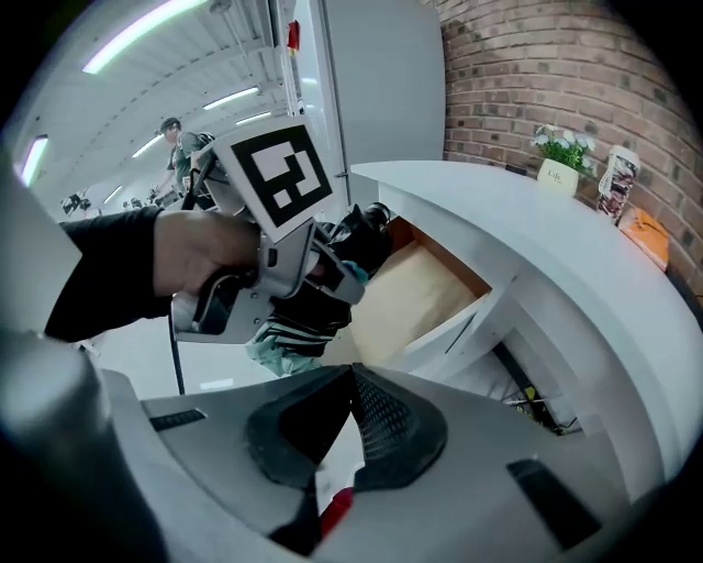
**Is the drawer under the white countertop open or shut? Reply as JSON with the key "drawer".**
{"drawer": "open"}

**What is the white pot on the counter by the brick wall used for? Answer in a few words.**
Holding flowers or a plant

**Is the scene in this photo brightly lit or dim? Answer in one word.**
Bright

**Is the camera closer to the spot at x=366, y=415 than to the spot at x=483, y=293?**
Yes.

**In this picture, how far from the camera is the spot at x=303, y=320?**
159 mm.

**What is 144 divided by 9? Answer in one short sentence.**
144 divided by 9 is 16.

